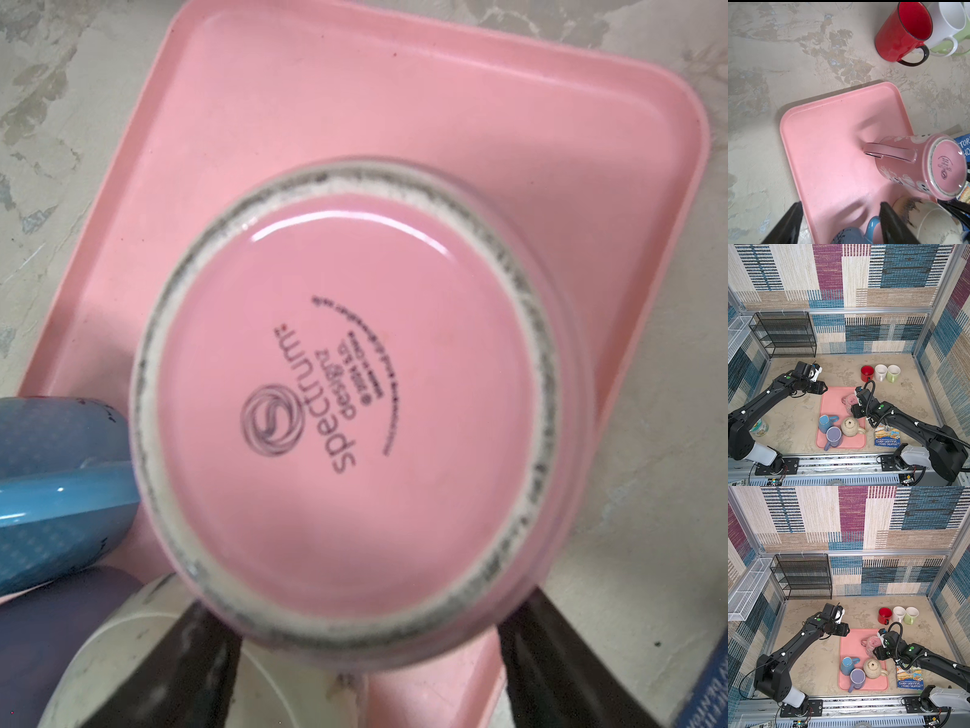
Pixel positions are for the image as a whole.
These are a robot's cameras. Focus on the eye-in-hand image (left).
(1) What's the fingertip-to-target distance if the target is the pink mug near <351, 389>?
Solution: About 51 millimeters from the pink mug near <351, 389>.
